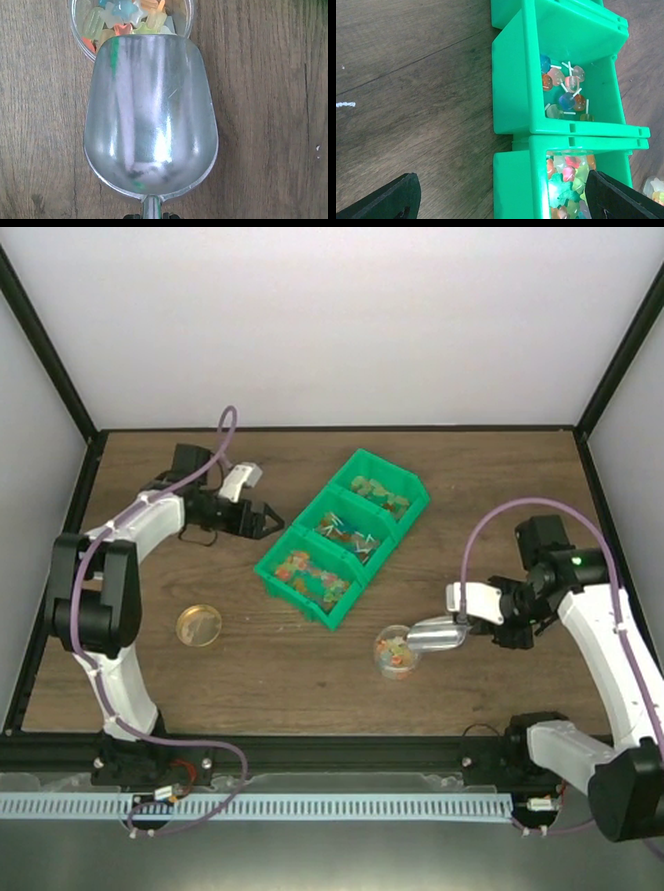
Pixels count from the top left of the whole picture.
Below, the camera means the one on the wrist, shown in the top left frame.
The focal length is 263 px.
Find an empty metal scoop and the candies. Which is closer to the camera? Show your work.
Empty metal scoop: at (151, 118), depth ~ 11.0 cm
Candies: at (127, 10), depth ~ 21.5 cm
Comparison: 11.0 < 21.5
Closer: empty metal scoop
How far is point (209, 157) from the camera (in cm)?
10.8
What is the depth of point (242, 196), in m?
0.25
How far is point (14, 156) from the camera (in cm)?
22.7
